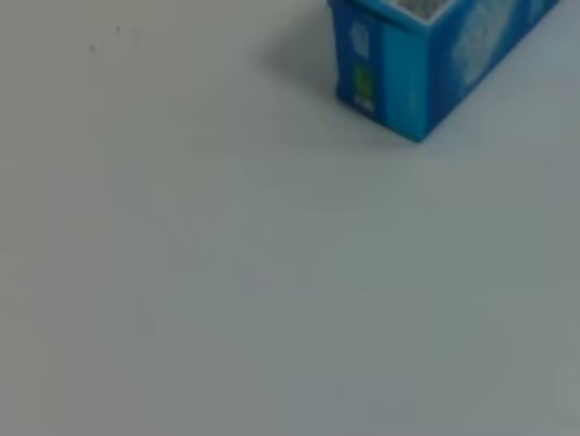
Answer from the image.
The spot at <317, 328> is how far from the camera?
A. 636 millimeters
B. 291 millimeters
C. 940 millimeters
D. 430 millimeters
D. 430 millimeters

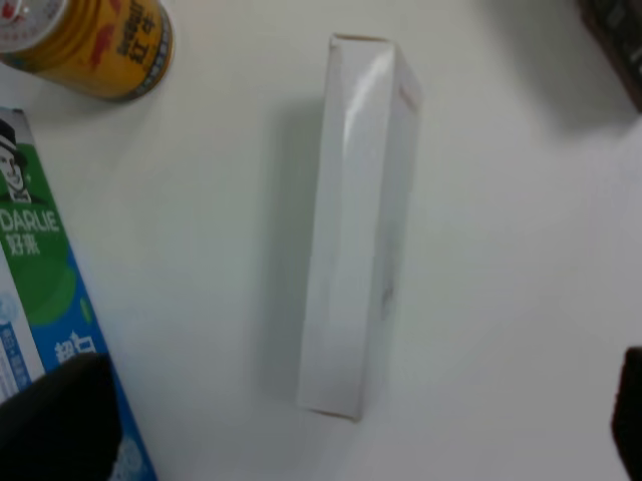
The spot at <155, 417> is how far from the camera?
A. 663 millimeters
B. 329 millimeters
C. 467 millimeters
B. 329 millimeters

